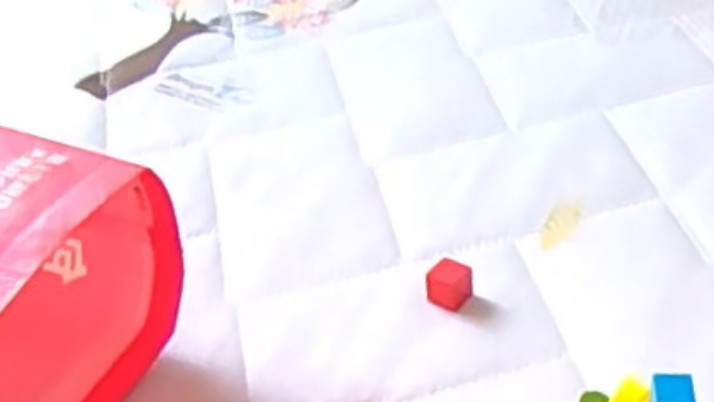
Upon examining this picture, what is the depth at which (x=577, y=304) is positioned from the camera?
58.7cm

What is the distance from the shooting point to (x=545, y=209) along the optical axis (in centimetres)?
65.3

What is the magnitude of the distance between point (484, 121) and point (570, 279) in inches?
6.52

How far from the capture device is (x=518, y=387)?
1.793 ft

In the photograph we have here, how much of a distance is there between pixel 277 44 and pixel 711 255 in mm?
378

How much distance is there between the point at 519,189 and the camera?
669 millimetres

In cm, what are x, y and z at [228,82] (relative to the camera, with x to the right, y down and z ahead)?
(-9.4, -8.8, 78.9)

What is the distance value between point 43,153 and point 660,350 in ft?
1.084

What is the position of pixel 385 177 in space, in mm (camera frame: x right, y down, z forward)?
(20, -16, 692)

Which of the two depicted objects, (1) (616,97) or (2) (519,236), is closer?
(2) (519,236)

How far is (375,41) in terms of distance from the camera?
0.817 metres

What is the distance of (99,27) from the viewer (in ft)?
2.790

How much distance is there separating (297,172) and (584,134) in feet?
0.639

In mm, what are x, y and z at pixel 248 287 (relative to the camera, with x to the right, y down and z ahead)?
(-62, 50, 620)

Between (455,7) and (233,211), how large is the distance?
0.917ft

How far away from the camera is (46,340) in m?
0.567

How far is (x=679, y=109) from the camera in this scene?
2.355ft

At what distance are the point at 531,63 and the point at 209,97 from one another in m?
0.238

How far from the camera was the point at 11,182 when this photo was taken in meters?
0.501
